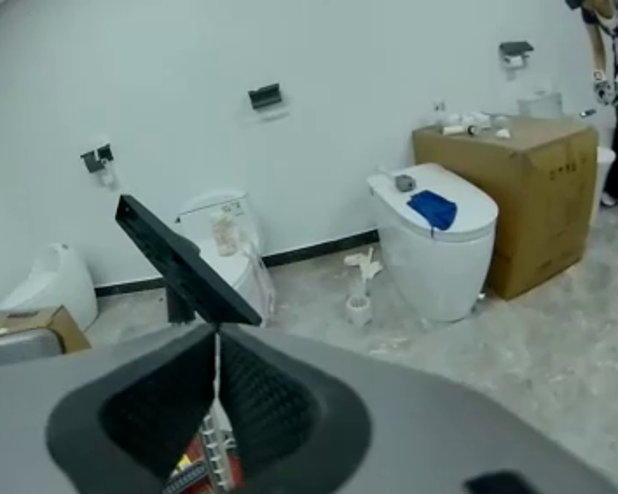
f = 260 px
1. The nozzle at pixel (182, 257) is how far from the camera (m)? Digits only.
0.282
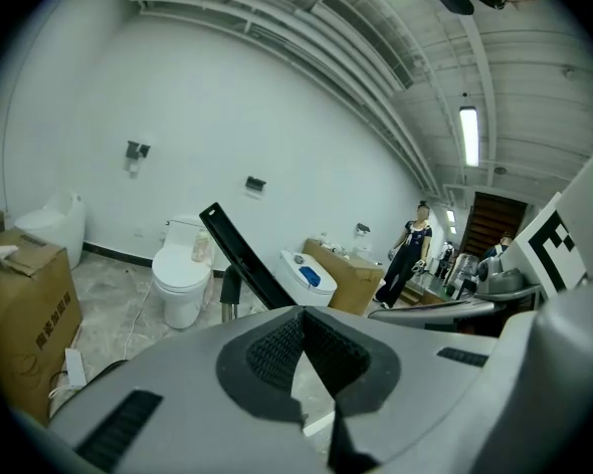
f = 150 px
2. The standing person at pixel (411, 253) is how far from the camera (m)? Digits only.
1.775
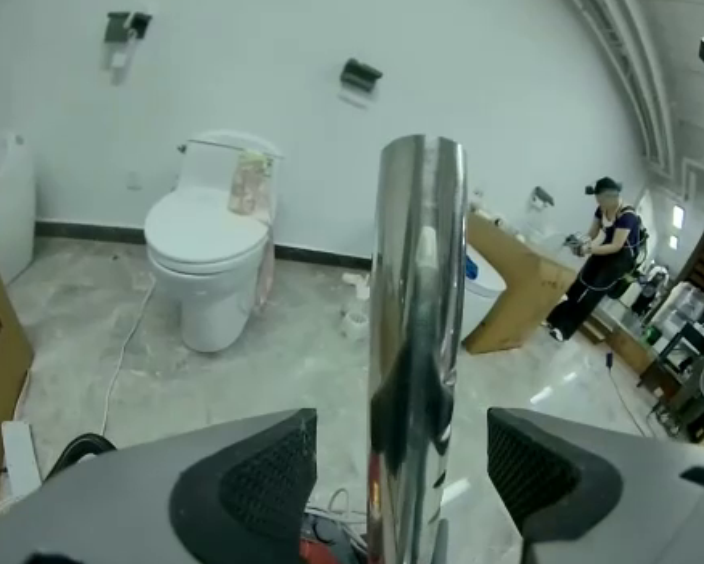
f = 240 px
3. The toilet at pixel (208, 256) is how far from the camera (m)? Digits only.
0.517
